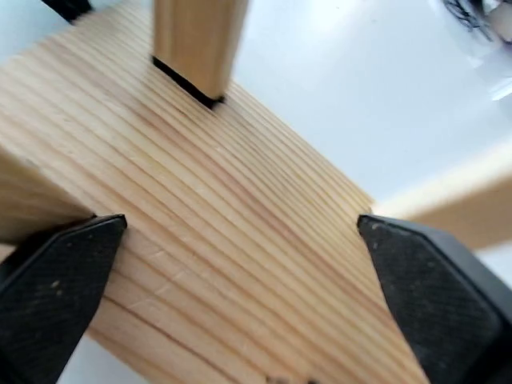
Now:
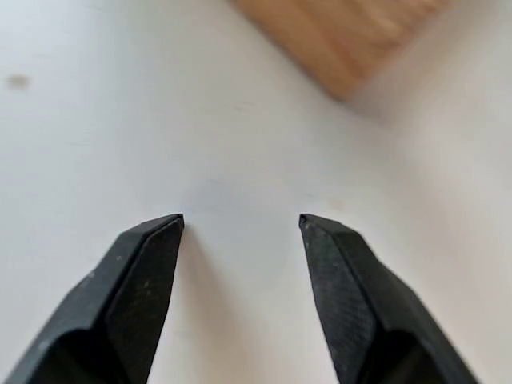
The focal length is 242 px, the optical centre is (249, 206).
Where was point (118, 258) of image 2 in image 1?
on the gripper
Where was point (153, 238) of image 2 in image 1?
on the gripper
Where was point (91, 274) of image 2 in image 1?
on the gripper
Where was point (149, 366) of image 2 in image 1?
on the gripper
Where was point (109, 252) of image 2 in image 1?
on the gripper
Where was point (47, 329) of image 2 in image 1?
out of view
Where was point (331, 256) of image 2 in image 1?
on the gripper
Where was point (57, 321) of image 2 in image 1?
out of view
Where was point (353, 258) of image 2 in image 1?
on the gripper
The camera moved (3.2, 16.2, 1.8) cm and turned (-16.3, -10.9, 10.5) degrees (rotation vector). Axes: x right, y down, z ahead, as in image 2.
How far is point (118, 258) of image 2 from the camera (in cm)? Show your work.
In image 1: it moves with the camera, so can't triangulate
Depth by eye: about 6.3 cm
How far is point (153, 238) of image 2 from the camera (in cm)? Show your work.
In image 1: it moves with the camera, so can't triangulate
Depth by eye: about 7.3 cm
